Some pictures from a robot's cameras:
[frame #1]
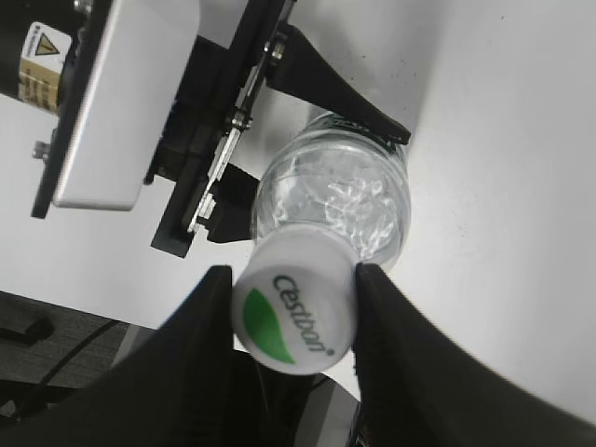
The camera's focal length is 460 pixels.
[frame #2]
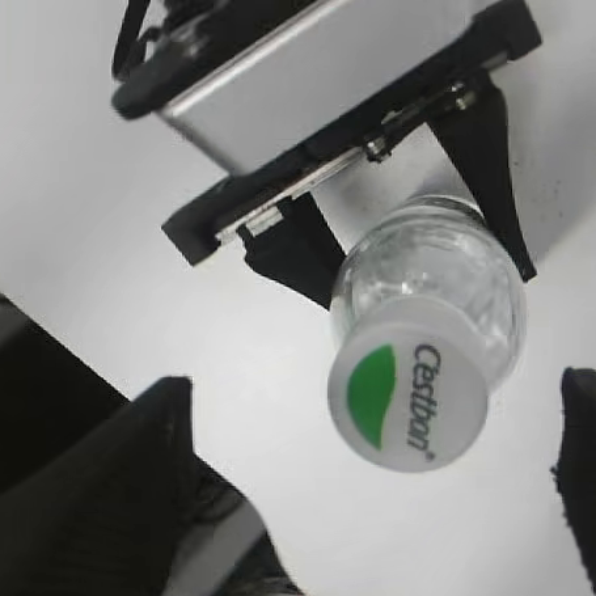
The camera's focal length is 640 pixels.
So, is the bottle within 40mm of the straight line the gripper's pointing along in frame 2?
yes
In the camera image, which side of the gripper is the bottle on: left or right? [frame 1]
right
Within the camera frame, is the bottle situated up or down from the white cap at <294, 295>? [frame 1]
up
